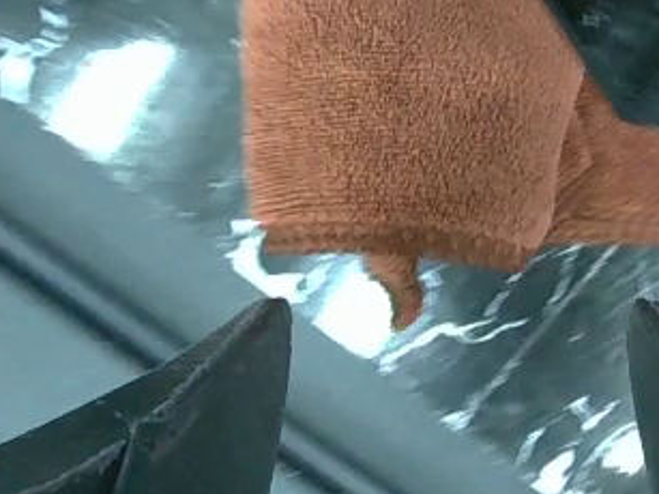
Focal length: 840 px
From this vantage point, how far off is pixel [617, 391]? 24.3 cm
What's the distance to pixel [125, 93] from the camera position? 24.1 cm
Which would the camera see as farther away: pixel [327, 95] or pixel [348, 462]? pixel [348, 462]
